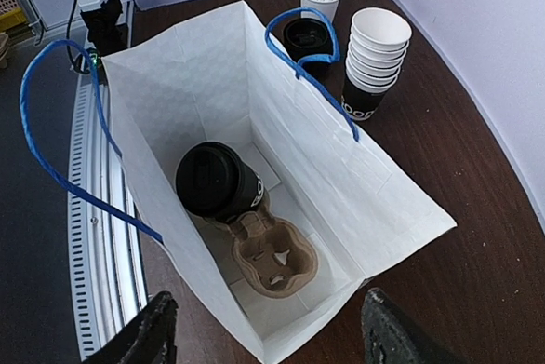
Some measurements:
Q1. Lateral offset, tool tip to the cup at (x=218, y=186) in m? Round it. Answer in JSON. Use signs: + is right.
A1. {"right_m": -0.05}

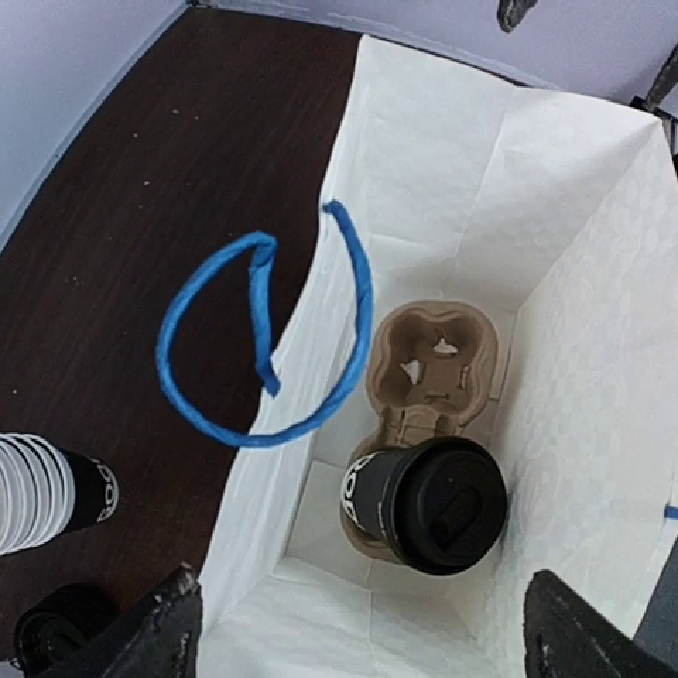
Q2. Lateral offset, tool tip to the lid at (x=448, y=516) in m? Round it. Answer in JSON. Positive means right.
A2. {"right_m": 0.05}

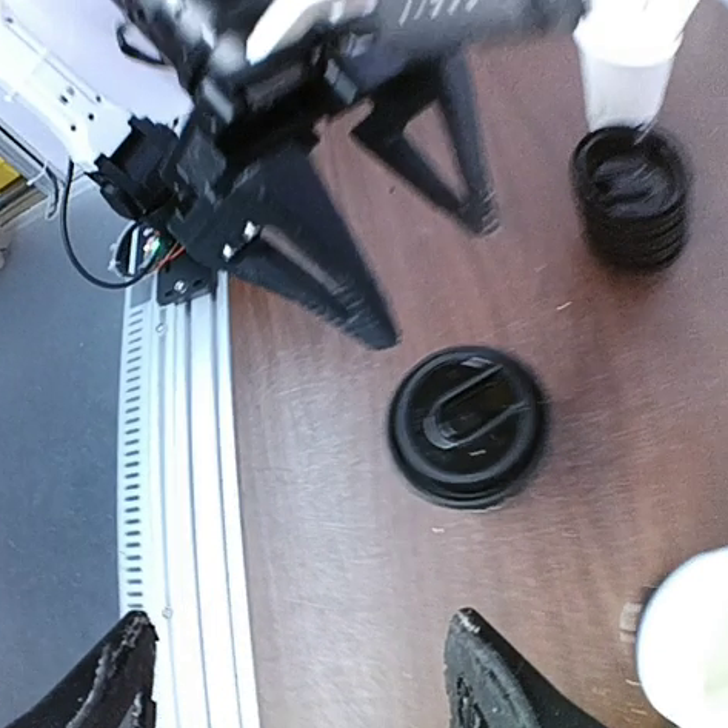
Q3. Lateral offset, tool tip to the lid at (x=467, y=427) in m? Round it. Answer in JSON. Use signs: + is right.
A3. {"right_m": 0.09}

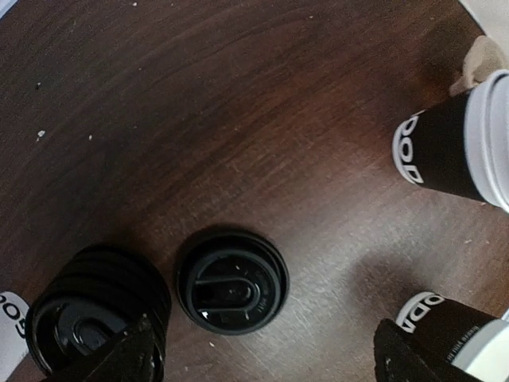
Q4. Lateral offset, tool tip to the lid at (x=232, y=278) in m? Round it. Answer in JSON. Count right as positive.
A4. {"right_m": -0.02}

